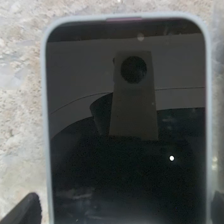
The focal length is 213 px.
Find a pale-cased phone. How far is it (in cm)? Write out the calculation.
Pixel: (126, 107)
Opposite edges: (44, 143), (208, 141)
Span in the image = sqrt((208 - 44)^2 + (143 - 141)^2) = 164 px
Physical span ≈ 7.3 cm
Distance = focal length * physical span / span in the image = 213 * 7.3 / 164 = 9.5 cm
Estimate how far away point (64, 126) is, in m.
0.095
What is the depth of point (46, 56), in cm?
9.3
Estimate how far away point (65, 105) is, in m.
0.094
